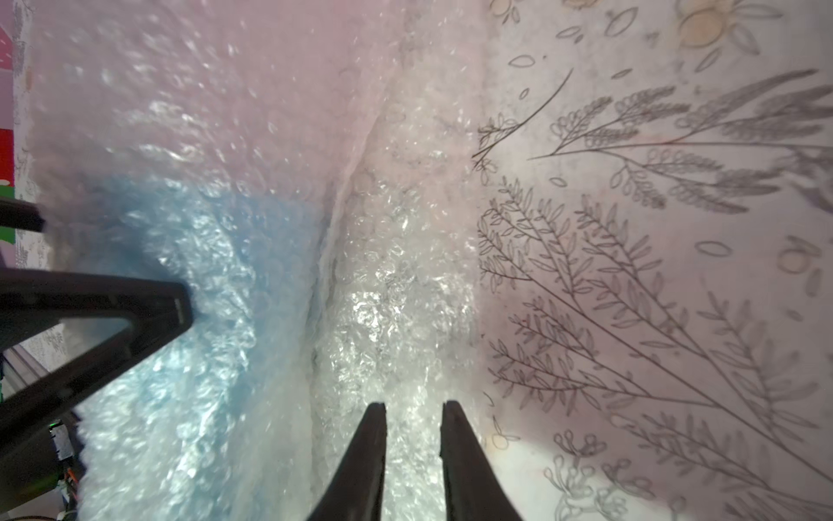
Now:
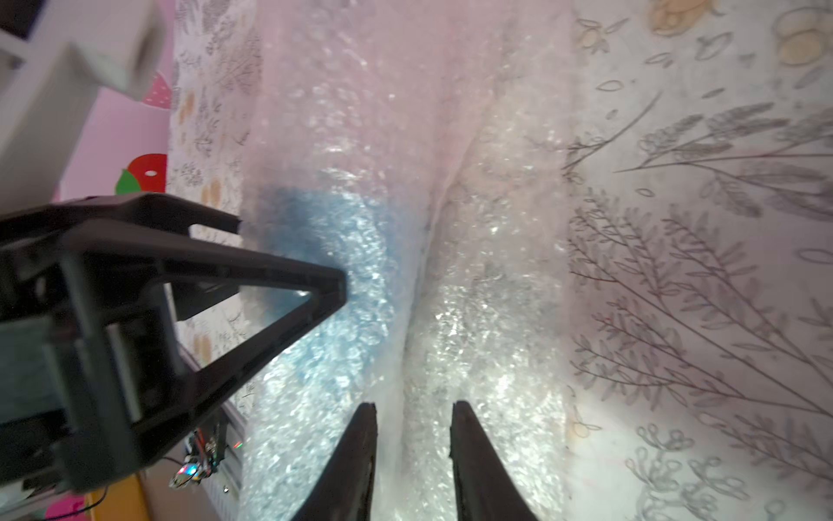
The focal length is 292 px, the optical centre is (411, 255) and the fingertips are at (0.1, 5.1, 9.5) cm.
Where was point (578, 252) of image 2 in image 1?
[494, 248]
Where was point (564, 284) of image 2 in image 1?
[476, 285]
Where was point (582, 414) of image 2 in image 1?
[500, 425]
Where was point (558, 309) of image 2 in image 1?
[472, 313]
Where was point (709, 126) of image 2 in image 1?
[617, 109]
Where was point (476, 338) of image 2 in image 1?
[389, 350]
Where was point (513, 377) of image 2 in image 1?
[429, 391]
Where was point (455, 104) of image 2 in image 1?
[355, 75]
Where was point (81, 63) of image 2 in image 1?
out of view
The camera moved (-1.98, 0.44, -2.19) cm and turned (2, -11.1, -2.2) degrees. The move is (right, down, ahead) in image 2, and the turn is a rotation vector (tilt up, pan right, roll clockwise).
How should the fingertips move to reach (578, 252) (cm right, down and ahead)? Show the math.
Match in image 1: (494, 248)
Lens distortion: small
Without the rotation = (494, 248) rotated by (-2, 11.1, 2.2) degrees = (560, 263)
Shift in x = 560 - 578 = -18 px
Pixels from centre = 560 - 411 = 149 px
Depth = (focal length * move right - pixels from centre * move ahead) / shift = (292 * (-1.98) - 149 * (-2.19)) / (-18) = (-578.16 - (-326.31)) / (-18) = -251.85 / (-18) = 14.0 cm
Right of the camera = (x - centre x) * depth / focal length = (578 - 411) * 14.0 / 292 = 8.0 cm
Down from the camera = (y - centre y) * depth / focal length = (252 - 255) * 14.0 / 292 = -0.1 cm
From the fingertips = (right, down, depth) - fingertips = (8.0, -0.1, 14.0) - (0.1, 5.1, 9.5) = (7.9, -5.2, 4.5) cm
Would the fingertips close on that exact spot? no
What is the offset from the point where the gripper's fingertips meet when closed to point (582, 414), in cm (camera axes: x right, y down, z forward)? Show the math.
Match in image 1: (500, 425)
Lens distortion: small
Without the rotation = (500, 425) rotated by (-2, 11.1, 2.2) degrees = (562, 459)
Shift in y = 459 - 414 = 45 px
Pixels from centre = 459 - 255 = 204 px
Depth = (focal length * move down - pixels from centre * move ahead) / shift = (292 * 0.44 - 204 * (-2.19)) / 45 = (128.48 - (-446.76)) / 45 = 575.24 / 45 = 12.8 cm
Right of the camera: about 7.5 cm
Down from the camera: about 6.5 cm
From the fingertips = (right, down, depth) - fingertips = (7.5, 6.5, 12.8) - (0.1, 5.1, 9.5) = (7.4, 1.4, 3.3) cm
Would the fingertips close on that exact spot? no
